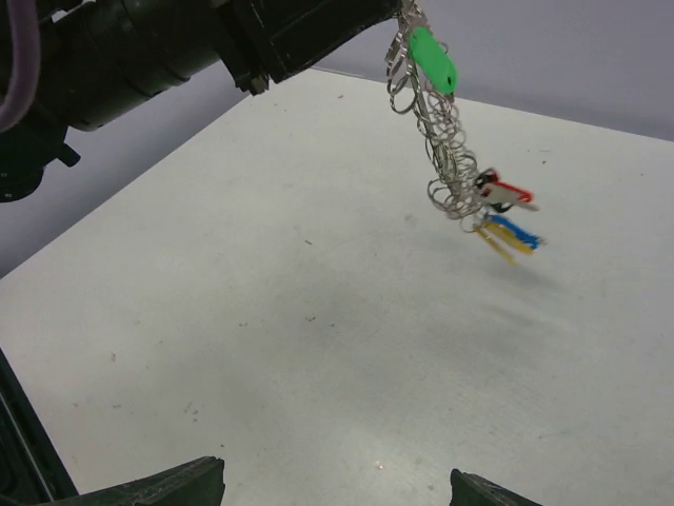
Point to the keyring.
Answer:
(437, 149)

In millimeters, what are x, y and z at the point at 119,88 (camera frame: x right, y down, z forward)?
(-117, -89, 223)

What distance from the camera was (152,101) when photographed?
75.9 cm

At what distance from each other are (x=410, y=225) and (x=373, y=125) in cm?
19.1

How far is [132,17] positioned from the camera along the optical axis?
0.660 ft

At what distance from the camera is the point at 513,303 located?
375mm

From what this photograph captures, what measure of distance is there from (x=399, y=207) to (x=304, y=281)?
0.139 meters

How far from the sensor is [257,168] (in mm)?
591

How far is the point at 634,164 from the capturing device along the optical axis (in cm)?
42.8

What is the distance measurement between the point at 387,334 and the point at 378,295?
0.143 ft

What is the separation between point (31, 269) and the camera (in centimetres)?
59.2

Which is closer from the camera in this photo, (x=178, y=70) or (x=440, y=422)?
(x=178, y=70)

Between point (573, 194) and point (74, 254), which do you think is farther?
point (74, 254)

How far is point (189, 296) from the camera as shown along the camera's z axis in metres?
0.482

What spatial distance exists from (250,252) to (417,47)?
32.8cm

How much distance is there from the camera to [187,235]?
0.545 meters

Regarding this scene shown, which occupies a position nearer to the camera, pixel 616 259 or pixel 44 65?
pixel 44 65

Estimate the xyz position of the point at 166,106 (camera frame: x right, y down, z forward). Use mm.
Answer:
(-320, -275, 783)
